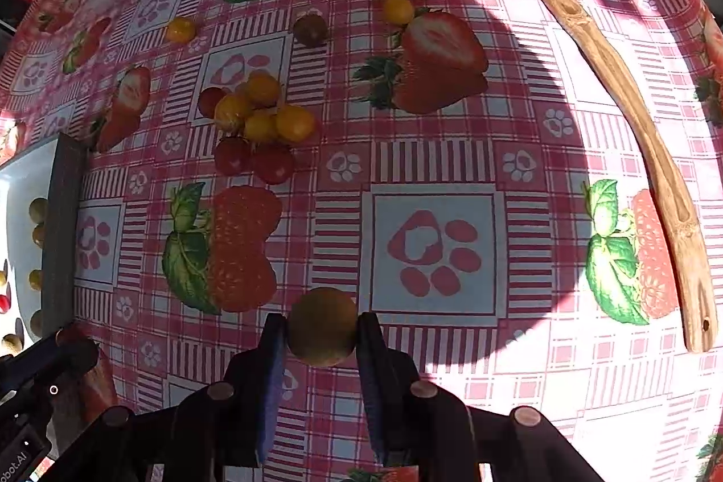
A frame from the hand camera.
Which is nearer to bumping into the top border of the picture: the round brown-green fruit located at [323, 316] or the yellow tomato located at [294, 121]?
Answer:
The yellow tomato.
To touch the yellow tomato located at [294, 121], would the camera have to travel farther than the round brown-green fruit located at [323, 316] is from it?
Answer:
Yes.
